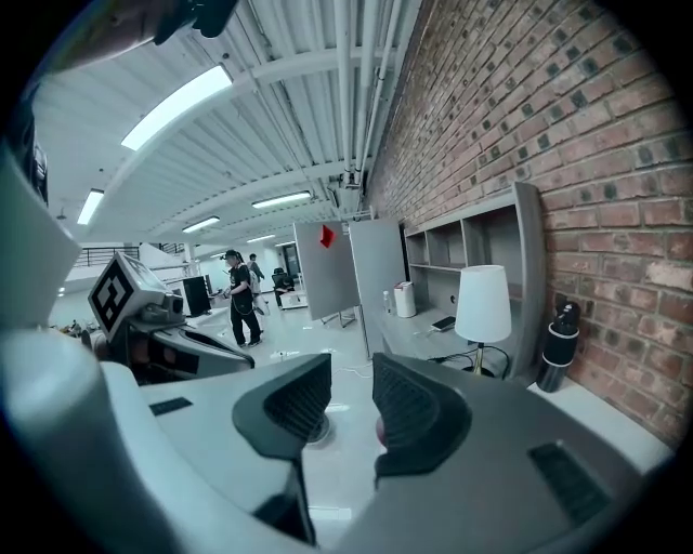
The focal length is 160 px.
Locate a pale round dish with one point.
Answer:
[322, 434]

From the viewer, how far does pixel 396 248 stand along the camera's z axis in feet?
5.211

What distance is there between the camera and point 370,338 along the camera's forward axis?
1.697 meters

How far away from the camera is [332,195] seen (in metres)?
3.631

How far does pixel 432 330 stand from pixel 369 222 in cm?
112.7

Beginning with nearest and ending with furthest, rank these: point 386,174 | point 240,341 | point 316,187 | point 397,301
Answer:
point 397,301 < point 386,174 < point 240,341 < point 316,187

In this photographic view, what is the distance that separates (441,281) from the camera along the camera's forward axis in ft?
3.339

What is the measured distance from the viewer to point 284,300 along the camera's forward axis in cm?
433.4

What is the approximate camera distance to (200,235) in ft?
12.559

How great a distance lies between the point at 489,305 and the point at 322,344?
2282 mm

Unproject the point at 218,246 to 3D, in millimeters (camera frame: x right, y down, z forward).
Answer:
(-3919, -884, 4046)

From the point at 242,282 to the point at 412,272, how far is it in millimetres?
2438

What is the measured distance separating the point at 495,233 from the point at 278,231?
4645mm

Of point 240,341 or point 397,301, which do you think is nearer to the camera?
point 397,301

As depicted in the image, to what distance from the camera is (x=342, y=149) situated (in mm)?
2366

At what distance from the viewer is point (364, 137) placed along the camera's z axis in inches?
61.79

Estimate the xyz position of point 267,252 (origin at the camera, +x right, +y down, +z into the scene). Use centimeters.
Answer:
(-232.0, -65.6, 429.8)

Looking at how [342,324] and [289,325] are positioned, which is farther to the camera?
[289,325]
